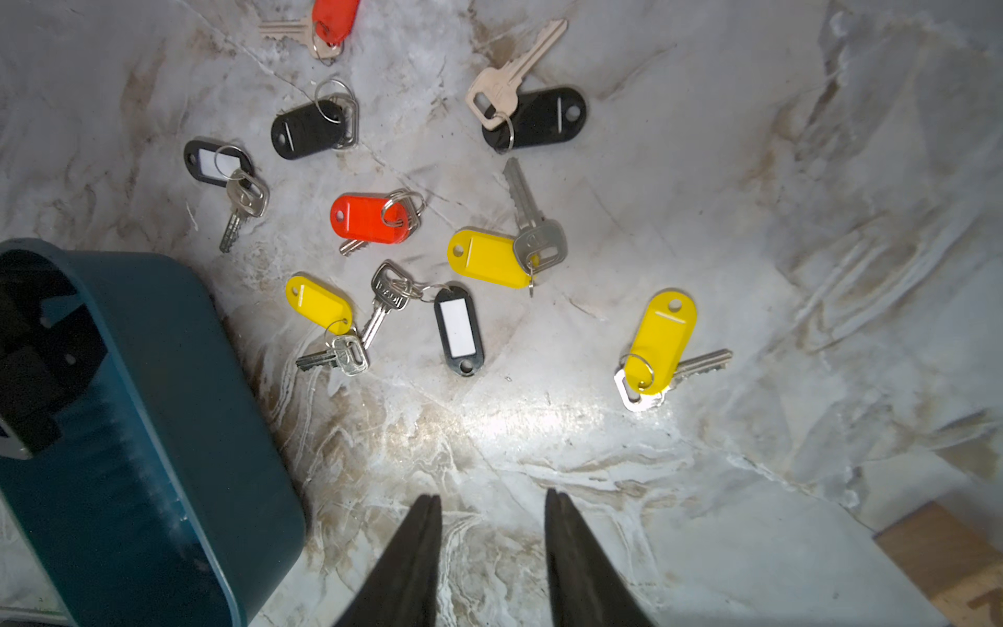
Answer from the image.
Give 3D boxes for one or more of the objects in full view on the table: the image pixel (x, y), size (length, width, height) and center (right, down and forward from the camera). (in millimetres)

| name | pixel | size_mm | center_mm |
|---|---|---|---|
| red key tag | [363, 218] | [48, 22, 16] | [-74, -47, 187] |

